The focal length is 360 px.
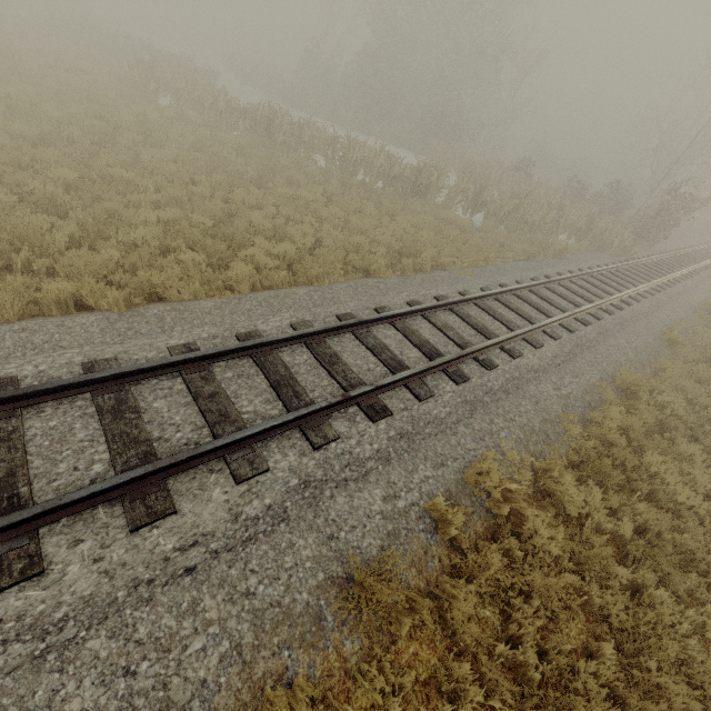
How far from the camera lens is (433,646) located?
3900mm

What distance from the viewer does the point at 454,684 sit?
3604 mm

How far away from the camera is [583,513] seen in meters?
5.60

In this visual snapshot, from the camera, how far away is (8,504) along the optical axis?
10.6 ft

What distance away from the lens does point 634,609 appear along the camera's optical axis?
4.40m

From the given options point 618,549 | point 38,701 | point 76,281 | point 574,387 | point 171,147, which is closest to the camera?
point 38,701

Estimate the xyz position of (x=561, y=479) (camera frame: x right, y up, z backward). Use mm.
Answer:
(3206, -1927, -5531)

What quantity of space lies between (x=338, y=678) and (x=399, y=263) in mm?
10068

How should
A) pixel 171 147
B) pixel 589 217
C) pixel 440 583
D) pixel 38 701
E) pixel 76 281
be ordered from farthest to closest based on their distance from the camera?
pixel 589 217
pixel 171 147
pixel 76 281
pixel 440 583
pixel 38 701

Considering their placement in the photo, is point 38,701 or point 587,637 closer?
point 38,701

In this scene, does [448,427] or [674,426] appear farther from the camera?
[674,426]

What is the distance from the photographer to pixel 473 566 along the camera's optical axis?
4.33m

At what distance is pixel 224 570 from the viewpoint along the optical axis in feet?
11.4

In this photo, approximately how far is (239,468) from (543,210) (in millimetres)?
19927

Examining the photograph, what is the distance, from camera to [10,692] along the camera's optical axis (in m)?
2.56

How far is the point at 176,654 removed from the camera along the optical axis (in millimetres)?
2930

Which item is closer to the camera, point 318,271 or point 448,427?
point 448,427

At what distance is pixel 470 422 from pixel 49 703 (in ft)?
18.3

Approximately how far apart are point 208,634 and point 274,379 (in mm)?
3046

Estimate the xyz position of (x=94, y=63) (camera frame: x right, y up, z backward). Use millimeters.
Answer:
(-17141, 19188, -23391)
